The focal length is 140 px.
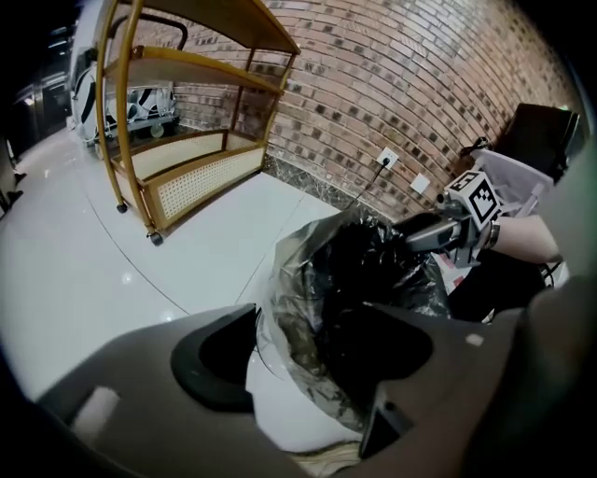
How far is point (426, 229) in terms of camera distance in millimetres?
179

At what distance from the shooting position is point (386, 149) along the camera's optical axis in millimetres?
585

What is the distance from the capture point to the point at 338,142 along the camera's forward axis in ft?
2.094

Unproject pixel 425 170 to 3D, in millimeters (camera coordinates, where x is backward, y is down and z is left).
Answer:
(-575, -359, -668)

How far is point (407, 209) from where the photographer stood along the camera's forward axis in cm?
74.2

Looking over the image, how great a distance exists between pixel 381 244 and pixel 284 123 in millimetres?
783

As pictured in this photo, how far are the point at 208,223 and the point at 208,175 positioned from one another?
0.162 metres

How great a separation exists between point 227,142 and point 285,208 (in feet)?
1.912

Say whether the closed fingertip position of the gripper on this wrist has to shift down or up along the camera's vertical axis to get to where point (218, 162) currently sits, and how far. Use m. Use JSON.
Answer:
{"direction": "up", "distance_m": 0.309}

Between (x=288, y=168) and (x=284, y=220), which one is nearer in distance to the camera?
(x=284, y=220)

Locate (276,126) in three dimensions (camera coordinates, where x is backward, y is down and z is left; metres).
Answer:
(-0.655, -0.607, 0.140)

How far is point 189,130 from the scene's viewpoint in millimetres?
738

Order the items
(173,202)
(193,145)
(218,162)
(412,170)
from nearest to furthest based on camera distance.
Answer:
(173,202) < (218,162) < (193,145) < (412,170)

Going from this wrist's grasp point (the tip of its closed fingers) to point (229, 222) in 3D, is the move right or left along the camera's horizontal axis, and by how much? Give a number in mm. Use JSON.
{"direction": "left", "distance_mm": 269}

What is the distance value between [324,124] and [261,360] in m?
0.938

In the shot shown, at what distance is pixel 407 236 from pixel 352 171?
0.628 meters

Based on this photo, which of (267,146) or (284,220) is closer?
(284,220)

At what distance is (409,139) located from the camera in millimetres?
517

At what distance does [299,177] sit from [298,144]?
0.627ft

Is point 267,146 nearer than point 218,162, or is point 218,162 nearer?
point 218,162

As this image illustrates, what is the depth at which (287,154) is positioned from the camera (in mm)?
744

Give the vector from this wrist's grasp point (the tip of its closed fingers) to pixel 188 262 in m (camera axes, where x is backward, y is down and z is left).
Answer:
(-0.219, 0.019, 0.323)

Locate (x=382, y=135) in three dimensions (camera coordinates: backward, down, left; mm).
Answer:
(-554, -499, -399)

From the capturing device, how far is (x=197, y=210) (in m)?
0.450

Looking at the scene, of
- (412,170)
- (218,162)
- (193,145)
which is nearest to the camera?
(218,162)

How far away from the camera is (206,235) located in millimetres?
405

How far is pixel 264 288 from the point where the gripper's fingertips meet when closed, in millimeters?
302
